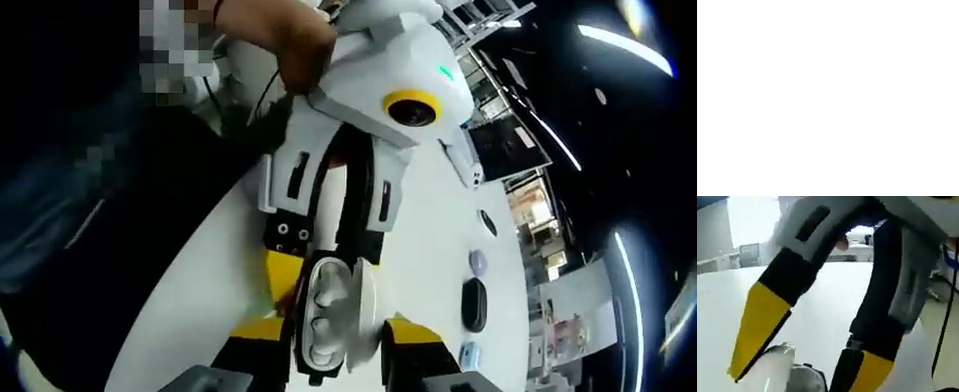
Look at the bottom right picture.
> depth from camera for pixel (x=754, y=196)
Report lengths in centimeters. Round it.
492cm
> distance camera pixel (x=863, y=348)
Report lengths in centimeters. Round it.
11cm
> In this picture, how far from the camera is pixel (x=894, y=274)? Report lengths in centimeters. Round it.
12cm
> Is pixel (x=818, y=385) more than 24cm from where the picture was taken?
No
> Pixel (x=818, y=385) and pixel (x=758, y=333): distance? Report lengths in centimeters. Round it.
4cm
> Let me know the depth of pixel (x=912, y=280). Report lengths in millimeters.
123mm
